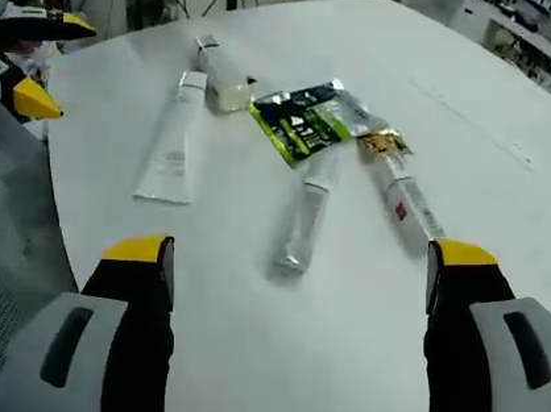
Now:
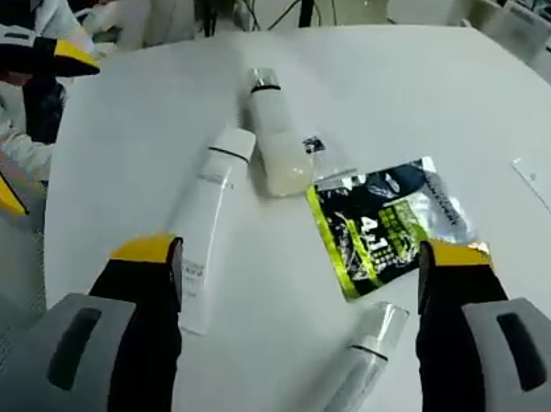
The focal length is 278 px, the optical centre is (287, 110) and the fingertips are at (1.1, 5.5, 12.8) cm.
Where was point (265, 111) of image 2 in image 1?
[212, 59]
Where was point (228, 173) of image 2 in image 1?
[192, 97]
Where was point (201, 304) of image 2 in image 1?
[185, 181]
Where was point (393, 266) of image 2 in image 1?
[320, 144]
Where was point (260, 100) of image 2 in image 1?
[207, 53]
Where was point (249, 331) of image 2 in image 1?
[224, 195]
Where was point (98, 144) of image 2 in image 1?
[83, 103]
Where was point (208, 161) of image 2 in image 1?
[177, 91]
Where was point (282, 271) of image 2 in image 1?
[240, 154]
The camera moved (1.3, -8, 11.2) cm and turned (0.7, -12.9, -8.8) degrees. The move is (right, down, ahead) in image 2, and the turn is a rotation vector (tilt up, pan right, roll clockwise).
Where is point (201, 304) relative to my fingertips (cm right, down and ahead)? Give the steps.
Same point in image 1: (185, 181)
Lens distortion: too large to triangulate
Depth by eye ≈ 15.9 cm
Right of the camera ≈ -6.3 cm
Down from the camera ≈ 14.2 cm
From the fingertips = (right, down, depth) - fingertips = (-6.3, 14.2, 15.9) - (1.1, 5.5, 12.8) = (-7.4, 8.7, 3.1) cm
Between the fingers? no
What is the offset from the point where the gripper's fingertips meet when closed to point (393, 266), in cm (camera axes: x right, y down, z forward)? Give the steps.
Same point in image 1: (320, 144)
Lens distortion: too large to triangulate
Depth by eye ≈ 20.0 cm
Right of the camera ≈ 9.1 cm
Down from the camera ≈ 13.5 cm
From the fingertips = (right, down, depth) - fingertips = (9.1, 13.5, 20.0) - (1.1, 5.5, 12.8) = (8.0, 8.0, 7.2) cm
Between the fingers? no
